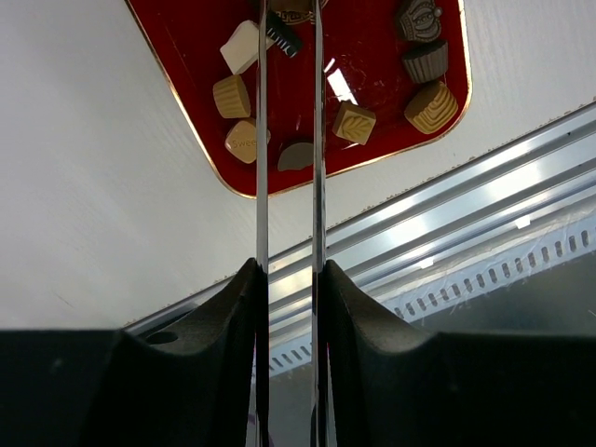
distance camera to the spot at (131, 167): 25.9 centimeters
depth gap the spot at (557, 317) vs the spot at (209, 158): 11.0 centimeters
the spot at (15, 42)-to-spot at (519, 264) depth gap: 9.5 centimeters
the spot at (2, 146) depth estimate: 24.9 centimeters
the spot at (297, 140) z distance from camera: 24.4 centimeters
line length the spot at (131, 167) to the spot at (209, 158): 6.7 centimeters
